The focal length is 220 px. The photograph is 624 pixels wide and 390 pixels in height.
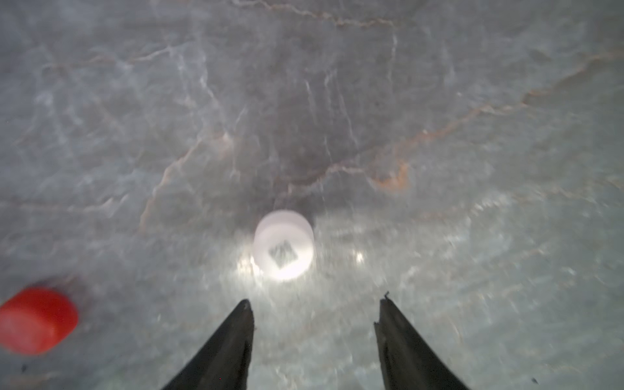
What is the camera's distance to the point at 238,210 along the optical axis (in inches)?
4.08

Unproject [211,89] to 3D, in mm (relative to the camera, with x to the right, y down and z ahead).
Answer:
(-41, -37, 87)

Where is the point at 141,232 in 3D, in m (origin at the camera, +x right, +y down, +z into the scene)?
(-0.082, 0.019, 0.103)

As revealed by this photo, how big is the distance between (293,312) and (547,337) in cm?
17.6

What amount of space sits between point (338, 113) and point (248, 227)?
0.214ft

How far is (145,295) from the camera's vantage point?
11.4 centimetres

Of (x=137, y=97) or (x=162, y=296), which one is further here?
(x=162, y=296)

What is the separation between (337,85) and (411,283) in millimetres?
108

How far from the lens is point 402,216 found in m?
0.112

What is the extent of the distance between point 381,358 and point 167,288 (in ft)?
0.351

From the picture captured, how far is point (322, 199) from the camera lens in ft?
0.346

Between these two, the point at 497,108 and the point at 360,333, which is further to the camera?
the point at 360,333

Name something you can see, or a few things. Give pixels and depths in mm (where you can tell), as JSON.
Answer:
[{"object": "white cap", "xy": [284, 245], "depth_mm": 98}, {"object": "red cap", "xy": [35, 321]}]

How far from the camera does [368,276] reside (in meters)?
0.122

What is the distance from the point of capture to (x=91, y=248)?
10.4 centimetres

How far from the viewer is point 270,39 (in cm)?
8.4

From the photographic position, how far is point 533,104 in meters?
0.100
